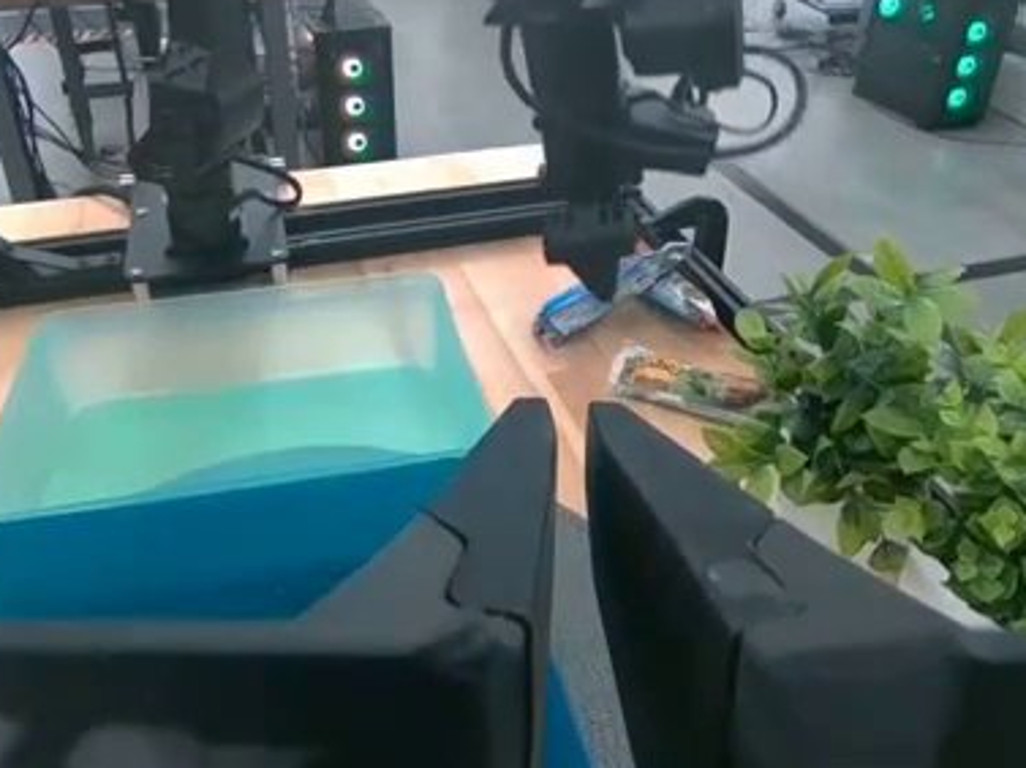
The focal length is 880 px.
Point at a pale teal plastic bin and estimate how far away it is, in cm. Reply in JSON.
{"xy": [189, 396], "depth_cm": 58.5}
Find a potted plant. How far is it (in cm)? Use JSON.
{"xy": [913, 431], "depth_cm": 38.0}
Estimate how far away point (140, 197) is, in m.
0.764
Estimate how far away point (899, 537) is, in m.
0.389
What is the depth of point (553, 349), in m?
0.631
